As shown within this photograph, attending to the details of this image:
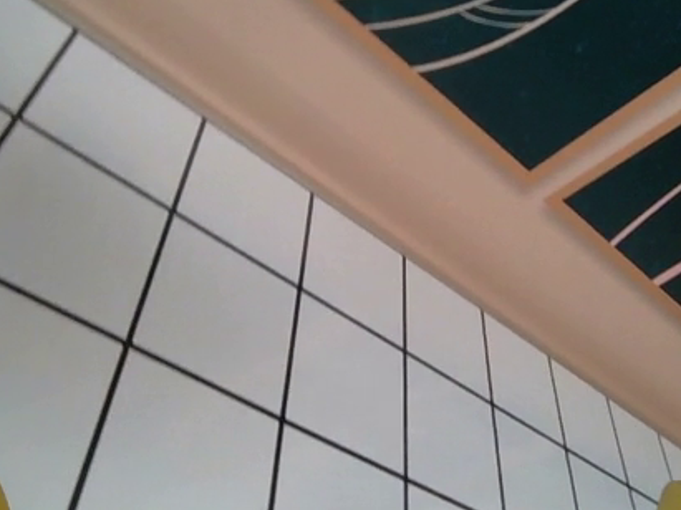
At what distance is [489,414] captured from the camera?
0.519 meters

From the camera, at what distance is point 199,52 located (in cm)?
47.1

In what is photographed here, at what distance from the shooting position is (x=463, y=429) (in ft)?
1.588

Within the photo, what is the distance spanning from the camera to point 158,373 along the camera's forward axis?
33.2 centimetres

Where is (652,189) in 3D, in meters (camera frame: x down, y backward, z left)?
(-0.053, -0.536, -0.252)

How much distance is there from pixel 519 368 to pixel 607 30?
292 mm

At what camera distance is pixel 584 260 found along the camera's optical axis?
0.597m

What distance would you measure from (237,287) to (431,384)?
0.571 ft

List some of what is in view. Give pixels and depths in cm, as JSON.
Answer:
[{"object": "patterned wall", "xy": [542, 5], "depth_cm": 43.6}]

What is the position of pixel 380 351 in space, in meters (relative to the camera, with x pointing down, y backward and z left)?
(0.069, -0.466, -0.028)

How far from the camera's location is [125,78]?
431 millimetres

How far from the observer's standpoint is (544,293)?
630mm

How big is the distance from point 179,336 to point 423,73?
0.259 metres

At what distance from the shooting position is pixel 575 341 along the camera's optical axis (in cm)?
67.2

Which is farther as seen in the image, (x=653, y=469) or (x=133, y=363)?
(x=653, y=469)

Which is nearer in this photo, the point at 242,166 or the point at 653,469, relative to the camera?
the point at 242,166

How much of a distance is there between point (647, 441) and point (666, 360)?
0.090 m

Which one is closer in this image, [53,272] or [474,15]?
[53,272]
